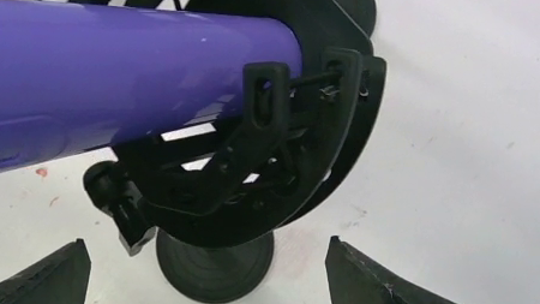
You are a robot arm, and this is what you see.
### Robot, how far forward along the gripper's axis is the clip at <295, 129> from your fingertips?
1.1 centimetres

### How far to the left or right of where the gripper is pointing is the clip at <295, 129>?
a: left: 2.4 centimetres
b: right: 2.4 centimetres
b

